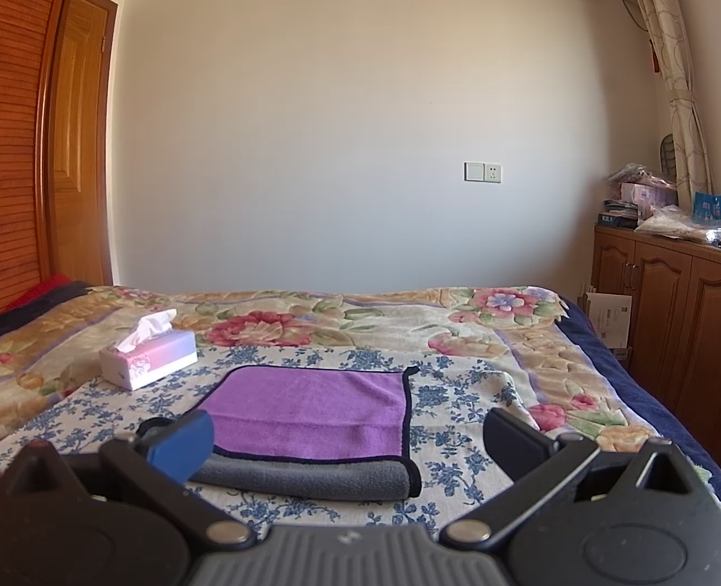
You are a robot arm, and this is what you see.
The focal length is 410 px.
Q1. Need to know the nearer one: the surface at <576, 80> or the surface at <675, 268>. Tell me briefly.
A1. the surface at <675, 268>

Q2. Need to know the nearer one: the surface at <646, 254> or the surface at <442, 16>. Tell me briefly.
A2. the surface at <646, 254>

Q3. Need to know the nearer one: the surface at <617, 256> or the surface at <233, 186>. Tell me briefly.
A3. the surface at <617, 256>

